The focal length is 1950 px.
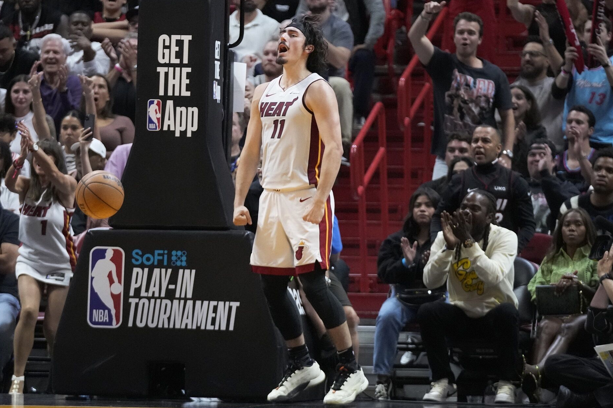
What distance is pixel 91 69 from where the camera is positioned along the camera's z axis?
872 inches

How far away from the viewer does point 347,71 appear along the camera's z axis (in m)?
21.6

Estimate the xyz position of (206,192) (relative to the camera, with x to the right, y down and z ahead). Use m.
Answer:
(-0.64, -0.07, 12.46)

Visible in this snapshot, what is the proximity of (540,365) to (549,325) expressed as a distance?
63 cm

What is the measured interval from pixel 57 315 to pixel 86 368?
3.21 meters

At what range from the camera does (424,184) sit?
56.0 feet

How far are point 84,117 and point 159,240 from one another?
7318 millimetres

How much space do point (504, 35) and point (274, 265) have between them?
13.7m

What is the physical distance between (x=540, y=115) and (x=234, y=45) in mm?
6853

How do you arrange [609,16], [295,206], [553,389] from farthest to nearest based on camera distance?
1. [609,16]
2. [553,389]
3. [295,206]

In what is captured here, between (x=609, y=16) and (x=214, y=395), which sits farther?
(x=609, y=16)

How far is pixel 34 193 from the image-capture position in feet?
51.7

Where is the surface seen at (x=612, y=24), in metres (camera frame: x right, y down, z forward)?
(3.41, -2.01, 21.74)

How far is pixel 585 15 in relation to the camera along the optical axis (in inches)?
831

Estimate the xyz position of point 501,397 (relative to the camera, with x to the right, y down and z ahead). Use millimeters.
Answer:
(1333, 1325, 13311)

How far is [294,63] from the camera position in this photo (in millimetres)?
11790

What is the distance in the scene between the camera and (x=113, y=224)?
1276cm

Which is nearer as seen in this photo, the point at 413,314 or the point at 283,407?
the point at 283,407

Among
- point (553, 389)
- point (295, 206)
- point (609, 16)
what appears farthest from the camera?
point (609, 16)

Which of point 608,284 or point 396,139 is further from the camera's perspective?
point 396,139

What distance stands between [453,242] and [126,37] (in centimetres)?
919

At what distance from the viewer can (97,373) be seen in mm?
12467

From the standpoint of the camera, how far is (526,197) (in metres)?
15.7
